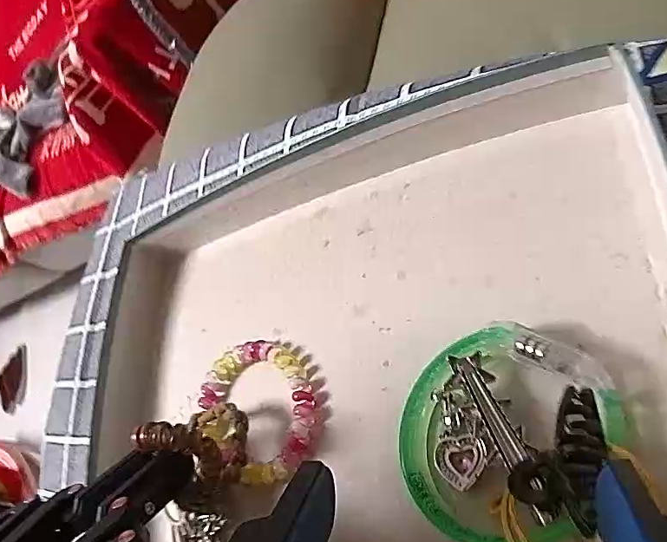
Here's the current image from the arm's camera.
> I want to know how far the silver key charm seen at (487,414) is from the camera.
159 millimetres.
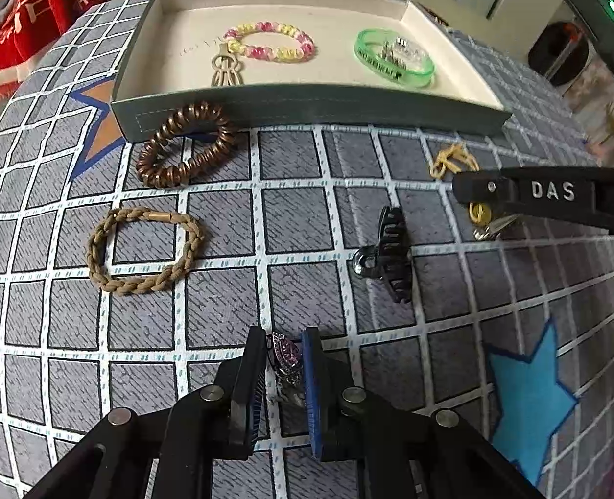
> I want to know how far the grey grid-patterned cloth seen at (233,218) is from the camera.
140 millimetres.
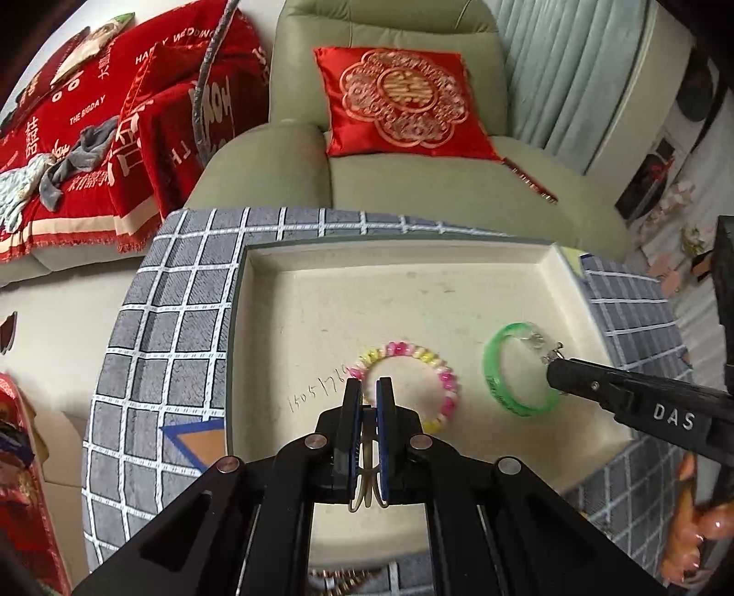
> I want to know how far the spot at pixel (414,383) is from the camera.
183 millimetres.
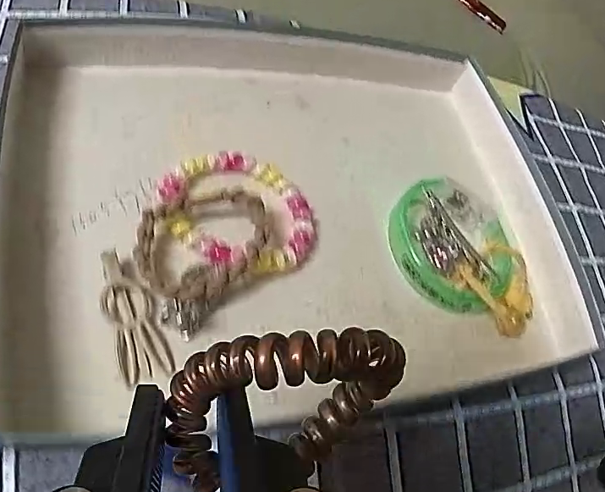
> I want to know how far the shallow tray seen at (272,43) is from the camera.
290 millimetres.
